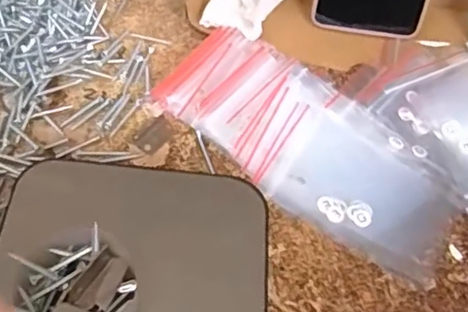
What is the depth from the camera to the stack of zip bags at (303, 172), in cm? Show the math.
Edge pixels: (179, 64), (446, 242)
Physical size across the view ≈ 20.3 cm
Size in the image = √((446 - 179)² + (242 - 64)²) = 321 px
Focal length ≈ 600 px
Depth = focal length × physical size / size in the image = 600 × 20.3 / 321 = 37.9 cm
